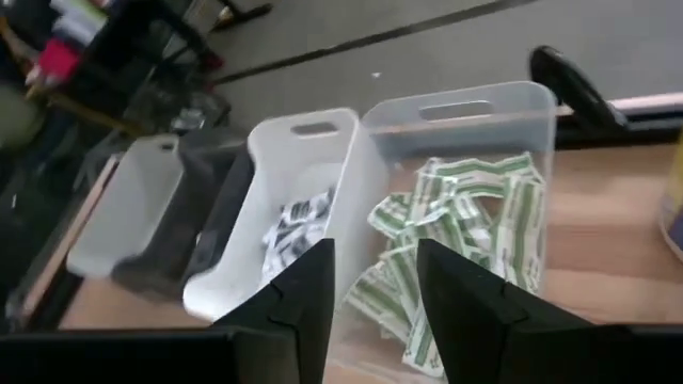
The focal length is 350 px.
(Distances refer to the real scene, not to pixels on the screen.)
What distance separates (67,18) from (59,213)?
194.6 cm

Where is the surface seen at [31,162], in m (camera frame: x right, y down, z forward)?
(-2.372, -0.212, 2.555)

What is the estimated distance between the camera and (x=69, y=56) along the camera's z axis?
1765 millimetres

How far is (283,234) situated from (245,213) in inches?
1.77

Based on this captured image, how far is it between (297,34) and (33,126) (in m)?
1.994

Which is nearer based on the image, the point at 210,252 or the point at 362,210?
the point at 362,210

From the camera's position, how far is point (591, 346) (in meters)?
0.040

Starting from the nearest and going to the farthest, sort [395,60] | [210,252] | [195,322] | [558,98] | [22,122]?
[558,98] → [210,252] → [195,322] → [395,60] → [22,122]

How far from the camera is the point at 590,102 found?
9.42 inches

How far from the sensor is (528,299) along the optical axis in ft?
0.217

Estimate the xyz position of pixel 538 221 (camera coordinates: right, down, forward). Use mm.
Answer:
(136, 22, 245)

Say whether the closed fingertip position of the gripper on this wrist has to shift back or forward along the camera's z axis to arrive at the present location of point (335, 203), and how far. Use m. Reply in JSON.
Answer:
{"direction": "forward", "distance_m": 0.150}

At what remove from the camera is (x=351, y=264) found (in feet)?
0.879

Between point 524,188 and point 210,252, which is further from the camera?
point 210,252

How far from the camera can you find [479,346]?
0.066 m

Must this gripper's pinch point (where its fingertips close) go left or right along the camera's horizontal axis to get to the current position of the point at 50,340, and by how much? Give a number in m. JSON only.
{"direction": "left", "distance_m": 0.041}

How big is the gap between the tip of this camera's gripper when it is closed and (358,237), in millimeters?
169

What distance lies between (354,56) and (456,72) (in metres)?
0.657

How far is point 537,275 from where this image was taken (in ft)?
0.753

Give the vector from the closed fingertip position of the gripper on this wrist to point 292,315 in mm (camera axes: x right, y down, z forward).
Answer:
(-20, 3, -48)

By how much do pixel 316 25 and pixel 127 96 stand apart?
1.503m

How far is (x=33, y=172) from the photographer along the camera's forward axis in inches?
101.85

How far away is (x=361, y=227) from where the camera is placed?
281mm

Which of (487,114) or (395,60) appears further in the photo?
(395,60)

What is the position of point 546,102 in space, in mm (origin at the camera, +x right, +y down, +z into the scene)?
(127, -56, 218)

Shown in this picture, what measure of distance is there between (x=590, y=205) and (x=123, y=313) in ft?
1.837

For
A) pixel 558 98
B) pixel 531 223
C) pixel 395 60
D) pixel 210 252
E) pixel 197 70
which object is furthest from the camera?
pixel 197 70
